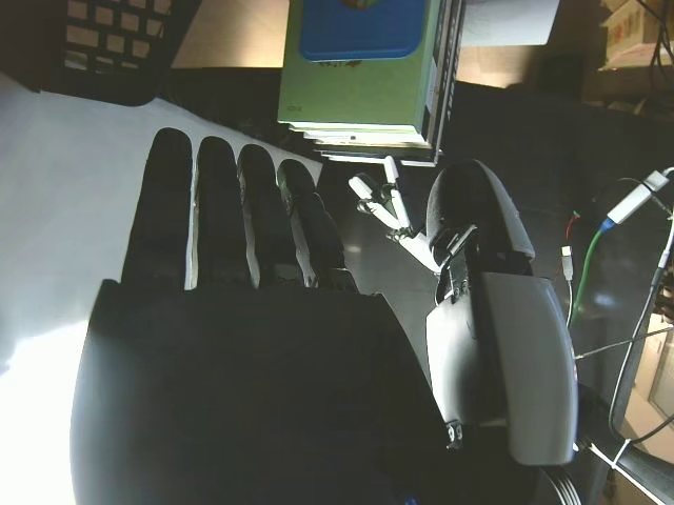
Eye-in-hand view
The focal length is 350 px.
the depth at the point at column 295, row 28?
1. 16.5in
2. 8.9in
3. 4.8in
1
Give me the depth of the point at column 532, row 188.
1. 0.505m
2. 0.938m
2
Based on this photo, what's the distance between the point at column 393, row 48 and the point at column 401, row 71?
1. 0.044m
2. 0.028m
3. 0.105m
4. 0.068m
2
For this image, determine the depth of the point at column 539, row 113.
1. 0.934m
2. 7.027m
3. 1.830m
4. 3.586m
1
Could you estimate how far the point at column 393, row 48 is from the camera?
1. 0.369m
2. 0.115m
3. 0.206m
1
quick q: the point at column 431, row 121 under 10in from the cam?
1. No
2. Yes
1
